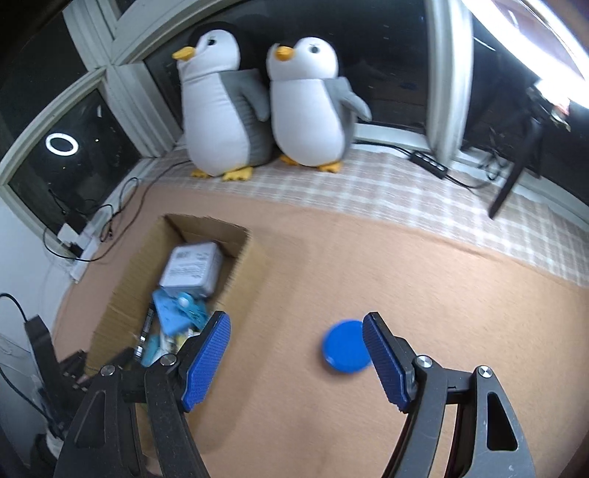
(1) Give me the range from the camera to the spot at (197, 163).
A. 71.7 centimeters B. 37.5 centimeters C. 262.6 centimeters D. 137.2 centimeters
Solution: B.
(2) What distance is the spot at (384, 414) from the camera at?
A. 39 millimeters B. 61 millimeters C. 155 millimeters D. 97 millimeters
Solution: C.
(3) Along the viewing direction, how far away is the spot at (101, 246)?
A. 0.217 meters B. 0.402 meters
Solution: B.
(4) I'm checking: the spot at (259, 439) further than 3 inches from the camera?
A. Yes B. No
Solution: A.
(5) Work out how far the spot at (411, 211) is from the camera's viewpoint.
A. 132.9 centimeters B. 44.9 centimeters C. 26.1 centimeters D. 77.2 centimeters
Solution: C.
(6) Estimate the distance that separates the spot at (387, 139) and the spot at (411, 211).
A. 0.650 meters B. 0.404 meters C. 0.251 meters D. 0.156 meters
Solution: D.
